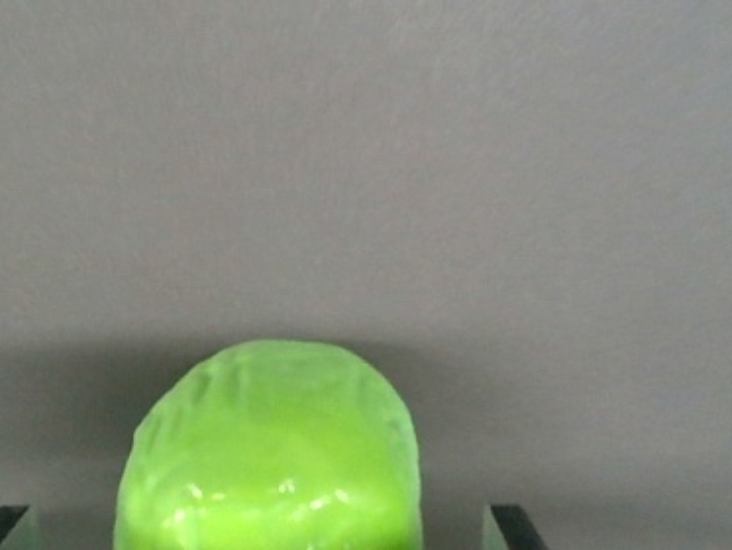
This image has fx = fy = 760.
Input: What's the range from the camera to the apple at (265, 525)? [metres] Round it.
Output: About 0.13 m
Input: camera to point (678, 46) distance pls
[metres] Round it.
Output: About 0.19 m
Input: Tell me the distance from the camera to point (216, 75). [metres] Round it.
Output: About 0.18 m
Input: Tell me the distance from the viewpoint to point (199, 203). [metres] Round it.
Output: About 0.19 m
